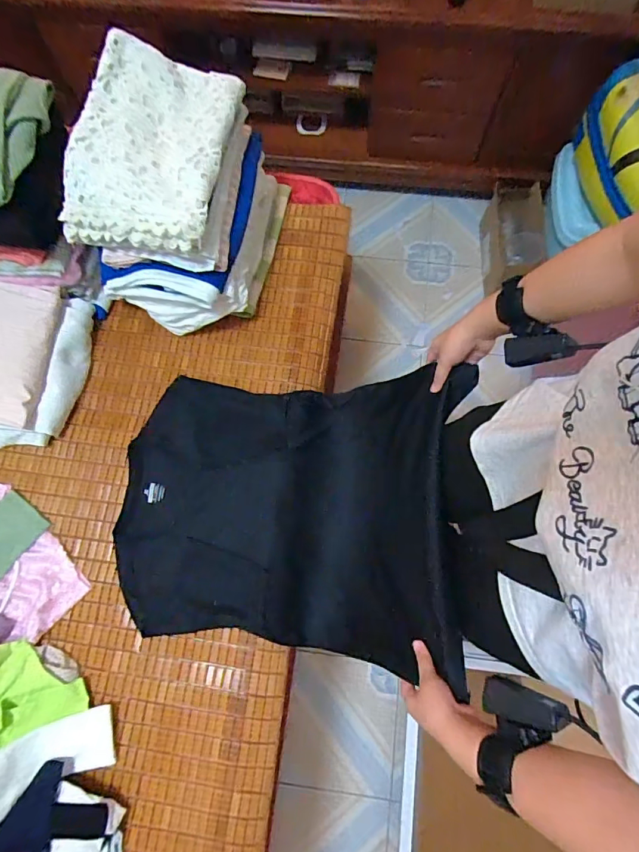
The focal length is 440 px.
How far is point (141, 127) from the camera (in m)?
0.62
